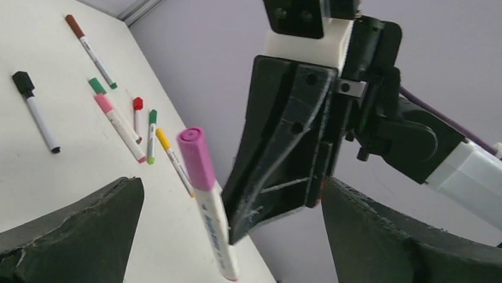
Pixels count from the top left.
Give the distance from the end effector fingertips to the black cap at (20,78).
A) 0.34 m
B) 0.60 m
A) 0.34 m
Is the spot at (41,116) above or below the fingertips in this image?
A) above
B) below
A) above
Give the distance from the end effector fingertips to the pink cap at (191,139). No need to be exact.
0.03 m
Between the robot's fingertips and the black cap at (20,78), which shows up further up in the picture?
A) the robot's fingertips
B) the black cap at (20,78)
B) the black cap at (20,78)
